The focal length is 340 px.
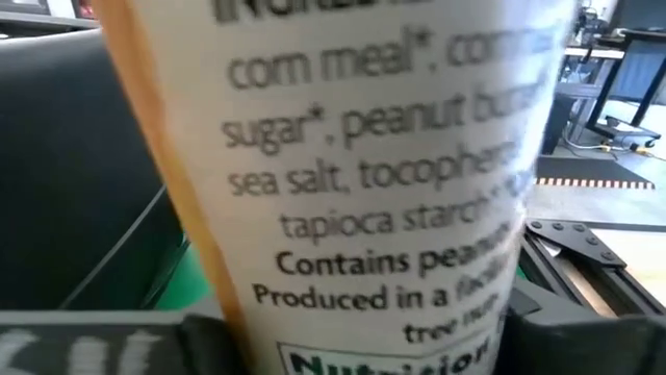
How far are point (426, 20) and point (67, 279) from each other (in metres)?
0.18

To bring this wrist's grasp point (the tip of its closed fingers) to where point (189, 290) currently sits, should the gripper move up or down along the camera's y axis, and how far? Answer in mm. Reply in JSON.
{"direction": "down", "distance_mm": 51}

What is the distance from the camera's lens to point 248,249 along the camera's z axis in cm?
4.9

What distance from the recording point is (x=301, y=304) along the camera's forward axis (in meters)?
0.05

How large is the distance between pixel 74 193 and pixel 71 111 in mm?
36

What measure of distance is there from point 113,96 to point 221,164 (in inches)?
6.79

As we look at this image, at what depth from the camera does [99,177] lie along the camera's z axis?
6.54 inches

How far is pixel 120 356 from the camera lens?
3.6 cm

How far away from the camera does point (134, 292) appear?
0.20 m

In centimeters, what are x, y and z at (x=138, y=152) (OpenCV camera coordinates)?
(-11.9, -2.2, 20.0)

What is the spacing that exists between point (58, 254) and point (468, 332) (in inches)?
6.56

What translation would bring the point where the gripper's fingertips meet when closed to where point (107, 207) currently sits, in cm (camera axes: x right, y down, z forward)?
(-12.9, -0.9, 6.4)

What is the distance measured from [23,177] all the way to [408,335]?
0.15 m

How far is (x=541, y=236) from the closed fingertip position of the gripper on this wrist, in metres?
0.25

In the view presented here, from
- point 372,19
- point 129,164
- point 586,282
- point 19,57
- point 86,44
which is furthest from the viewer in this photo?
point 586,282

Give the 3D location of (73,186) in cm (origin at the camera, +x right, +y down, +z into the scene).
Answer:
(-11.9, -0.1, 15.0)

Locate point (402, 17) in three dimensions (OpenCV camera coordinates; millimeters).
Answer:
(7, -18, 36)

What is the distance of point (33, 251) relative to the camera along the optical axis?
0.432 feet

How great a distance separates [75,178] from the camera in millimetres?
151

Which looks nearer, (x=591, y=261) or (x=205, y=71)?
(x=205, y=71)

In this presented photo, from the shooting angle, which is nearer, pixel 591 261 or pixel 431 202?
pixel 431 202

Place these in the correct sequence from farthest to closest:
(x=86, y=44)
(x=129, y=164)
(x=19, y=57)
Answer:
(x=129, y=164), (x=86, y=44), (x=19, y=57)

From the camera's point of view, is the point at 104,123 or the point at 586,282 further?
the point at 586,282

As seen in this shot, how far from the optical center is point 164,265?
232 mm

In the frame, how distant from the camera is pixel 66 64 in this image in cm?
14.5

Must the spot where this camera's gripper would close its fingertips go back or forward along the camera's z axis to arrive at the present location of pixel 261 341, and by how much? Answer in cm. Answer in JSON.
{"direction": "back", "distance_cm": 5.2}

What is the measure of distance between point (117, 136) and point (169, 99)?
0.553 ft
